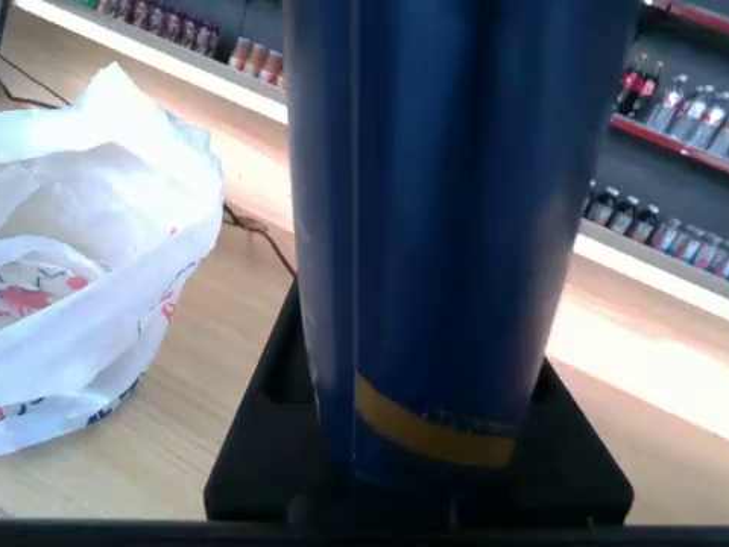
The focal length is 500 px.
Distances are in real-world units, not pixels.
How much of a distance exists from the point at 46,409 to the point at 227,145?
0.48m

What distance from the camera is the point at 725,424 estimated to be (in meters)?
0.56

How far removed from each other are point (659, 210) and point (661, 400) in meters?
1.66

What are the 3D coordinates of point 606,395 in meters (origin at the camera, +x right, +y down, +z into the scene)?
(0.272, 0.138, 0.561)

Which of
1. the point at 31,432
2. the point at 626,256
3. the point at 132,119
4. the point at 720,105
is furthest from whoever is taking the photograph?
the point at 720,105

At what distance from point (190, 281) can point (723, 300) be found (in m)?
0.51

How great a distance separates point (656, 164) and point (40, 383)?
2.15m

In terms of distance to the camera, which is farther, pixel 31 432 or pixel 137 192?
pixel 137 192

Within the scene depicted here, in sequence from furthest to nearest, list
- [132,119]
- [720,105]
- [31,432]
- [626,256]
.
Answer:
[720,105] > [626,256] > [132,119] > [31,432]

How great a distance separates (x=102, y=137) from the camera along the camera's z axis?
1.215 feet

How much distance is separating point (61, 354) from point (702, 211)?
222.4 centimetres

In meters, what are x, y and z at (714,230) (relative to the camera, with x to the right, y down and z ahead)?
(1.341, -0.166, 1.921)

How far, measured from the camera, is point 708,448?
1.772 feet

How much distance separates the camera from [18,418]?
0.24 metres

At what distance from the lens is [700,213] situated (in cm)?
191.7

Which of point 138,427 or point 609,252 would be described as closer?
point 138,427

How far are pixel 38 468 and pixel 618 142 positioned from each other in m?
2.10

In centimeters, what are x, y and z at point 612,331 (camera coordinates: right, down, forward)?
(27.8, 6.6, 56.0)

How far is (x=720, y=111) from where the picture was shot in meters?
1.66

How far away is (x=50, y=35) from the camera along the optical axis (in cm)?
67.8

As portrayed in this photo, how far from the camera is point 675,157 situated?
1.87 m

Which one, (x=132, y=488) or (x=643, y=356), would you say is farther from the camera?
(x=643, y=356)

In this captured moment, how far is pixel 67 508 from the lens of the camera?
24.5cm
